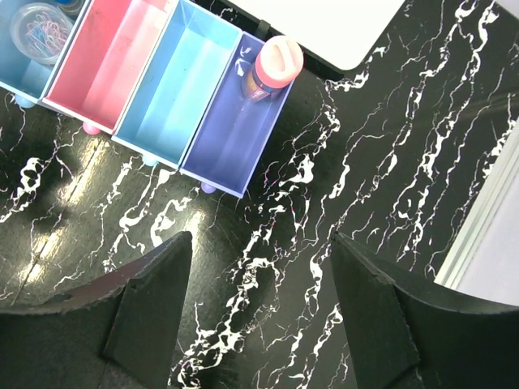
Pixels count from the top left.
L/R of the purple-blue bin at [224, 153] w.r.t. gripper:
left
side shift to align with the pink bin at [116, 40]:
left: 0.177 m
